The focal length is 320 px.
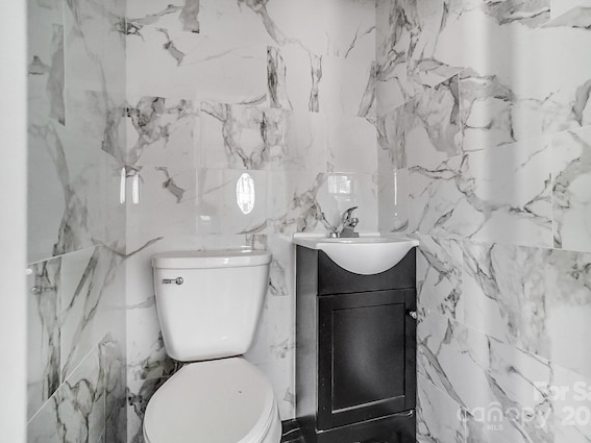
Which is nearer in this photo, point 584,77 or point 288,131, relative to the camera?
point 584,77

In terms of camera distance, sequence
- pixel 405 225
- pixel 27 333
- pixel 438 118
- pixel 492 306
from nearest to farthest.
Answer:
pixel 27 333, pixel 492 306, pixel 438 118, pixel 405 225

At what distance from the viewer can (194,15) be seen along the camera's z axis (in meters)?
1.45

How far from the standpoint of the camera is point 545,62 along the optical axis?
82cm

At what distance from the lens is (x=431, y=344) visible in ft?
4.18

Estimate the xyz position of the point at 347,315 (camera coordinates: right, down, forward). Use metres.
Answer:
(0.21, 0.37, 1.28)

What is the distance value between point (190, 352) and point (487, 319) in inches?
41.7

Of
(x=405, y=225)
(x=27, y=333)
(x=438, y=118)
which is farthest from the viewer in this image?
(x=405, y=225)

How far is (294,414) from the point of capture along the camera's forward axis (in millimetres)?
1542

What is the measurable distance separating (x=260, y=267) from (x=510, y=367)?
892mm

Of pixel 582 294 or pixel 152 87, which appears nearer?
pixel 582 294

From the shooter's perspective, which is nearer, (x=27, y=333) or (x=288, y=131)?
(x=27, y=333)

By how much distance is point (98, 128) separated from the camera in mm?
1077

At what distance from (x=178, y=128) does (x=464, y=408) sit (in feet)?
5.10

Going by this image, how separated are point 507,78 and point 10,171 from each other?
4.06 ft

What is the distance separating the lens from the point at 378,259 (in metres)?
1.25

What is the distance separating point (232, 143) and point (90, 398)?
41.9 inches

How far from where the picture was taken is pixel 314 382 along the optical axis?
1.30 meters

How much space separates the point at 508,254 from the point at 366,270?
1.61ft

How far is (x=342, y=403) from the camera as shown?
1278 millimetres

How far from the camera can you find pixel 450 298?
1.17m

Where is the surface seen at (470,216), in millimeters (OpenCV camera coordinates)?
(595, -18, 1075)

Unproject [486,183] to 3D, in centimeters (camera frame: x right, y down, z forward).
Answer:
(61, -12, 101)
